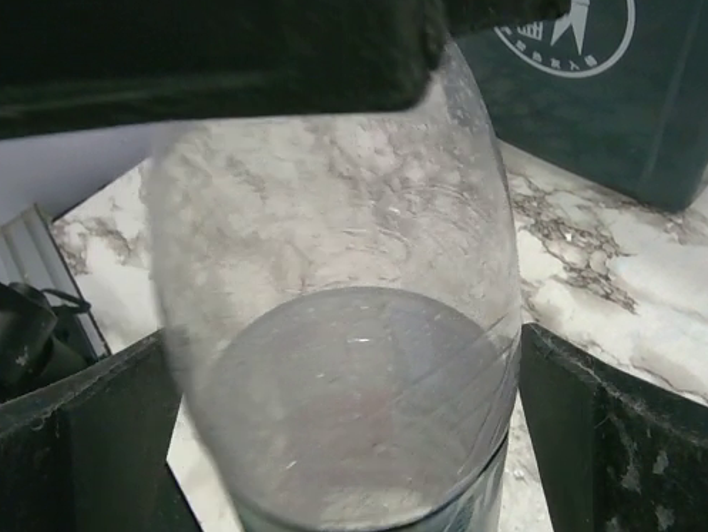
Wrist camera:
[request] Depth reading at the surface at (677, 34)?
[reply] 34.2 centimetres
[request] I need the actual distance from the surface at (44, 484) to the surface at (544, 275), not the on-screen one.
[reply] 45.4 centimetres
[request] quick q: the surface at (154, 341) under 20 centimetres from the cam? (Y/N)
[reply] Y
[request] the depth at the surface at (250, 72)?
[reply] 5.2 centimetres
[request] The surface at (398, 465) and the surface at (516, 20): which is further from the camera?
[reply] the surface at (398, 465)
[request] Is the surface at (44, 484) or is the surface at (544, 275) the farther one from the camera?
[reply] the surface at (544, 275)
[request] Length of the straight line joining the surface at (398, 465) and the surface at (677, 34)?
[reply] 36.1 centimetres
